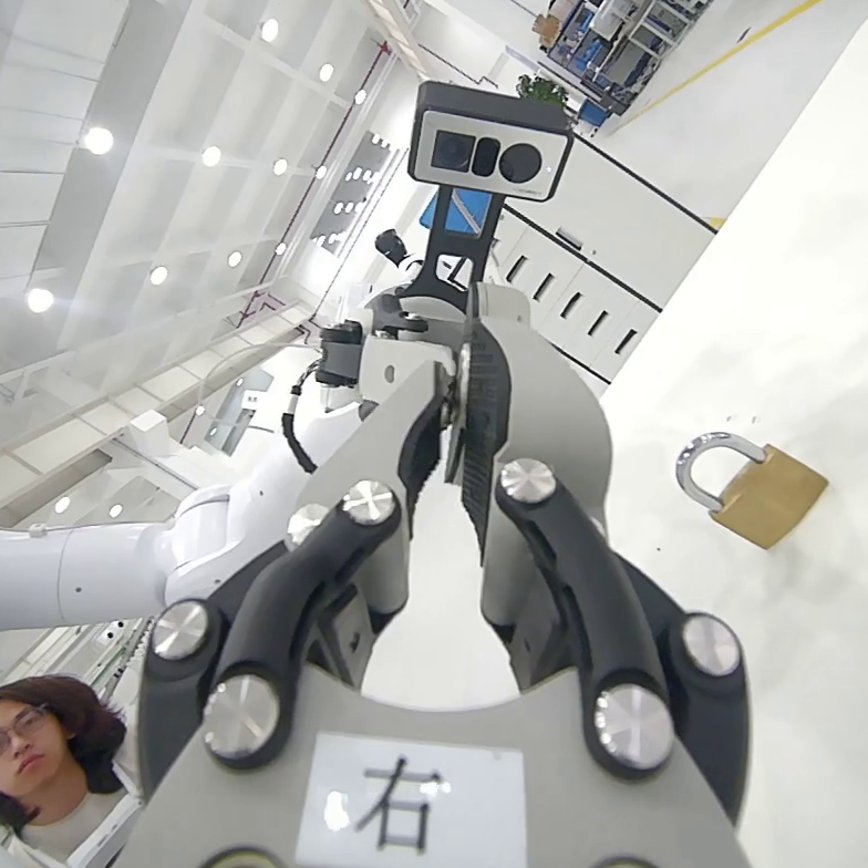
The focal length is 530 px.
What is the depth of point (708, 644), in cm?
6.6
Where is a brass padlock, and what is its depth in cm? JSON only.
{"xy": [767, 497], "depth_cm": 23.5}
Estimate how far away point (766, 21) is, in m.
3.019
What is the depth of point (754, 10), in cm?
338.1
